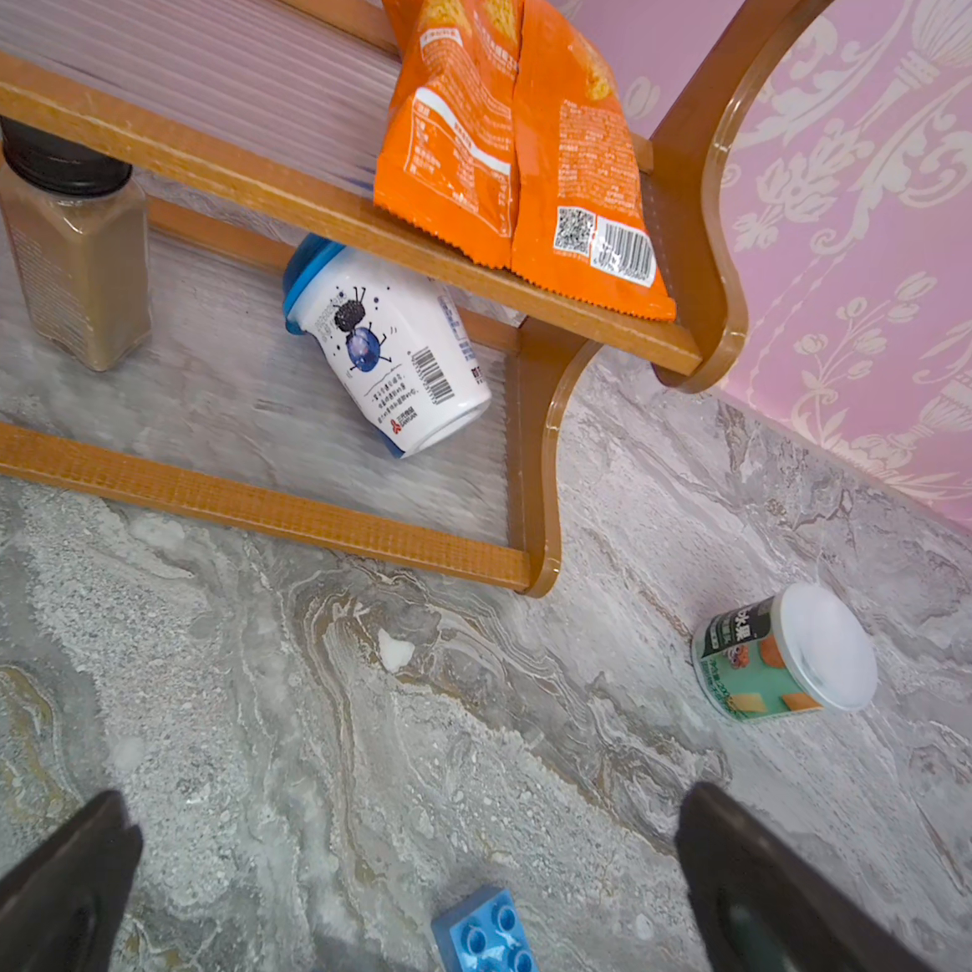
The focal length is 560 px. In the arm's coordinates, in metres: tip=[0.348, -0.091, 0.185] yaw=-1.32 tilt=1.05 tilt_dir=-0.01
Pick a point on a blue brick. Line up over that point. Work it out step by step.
Blue brick: at (491, 963)
Spot straight below the gripper: (240, 827)
Gap right in the picture ≈ 0.103 m
Gap up in the picture ≈ -0.046 m
Picture right, in the arm's axes = (cos(yaw), sin(yaw)) = (cos(-1.32), sin(-1.32)) = (0.248, -0.969)
Picture up, in the arm's axes = (-sin(yaw), cos(yaw)) = (0.969, 0.248)
Move = gap right * picture right + gap up * picture up = 0.103 * (0.248, -0.969) + (-0.046) * (0.969, 0.248) = (-0.019, -0.111) m
Target = tip + move = (0.348, -0.091) + (-0.019, -0.111) = (0.329, -0.202) m
Length of the move = sqrt((-0.019)^2 + (-0.111)^2) = 0.113 m
Already lined up (within 0.02 m)? 0.113 >= 0.02, so no
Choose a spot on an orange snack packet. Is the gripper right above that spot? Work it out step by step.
Orange snack packet: at (445, 165)
Spot straight below the gripper: (240, 827)
Gap right in the picture ≈ 0.012 m
Gap up in the picture ≈ 0.176 m
Picture right, in the arm's axes = (cos(yaw), sin(yaw)) = (cos(-1.32), sin(-1.32)) = (0.248, -0.969)
Picture up, in the arm's axes = (-sin(yaw), cos(yaw)) = (0.969, 0.248)
Move = gap right * picture right + gap up * picture up = 0.012 * (0.248, -0.969) + 0.176 * (0.969, 0.248) = (0.174, 0.032) m
Target = tip + move = (0.348, -0.091) + (0.174, 0.032) = (0.522, -0.059) m
Length of the move = sqrt(0.174^2 + 0.032^2) = 0.177 m
Lined up (within 0.02 m)? 0.177 >= 0.02, so no
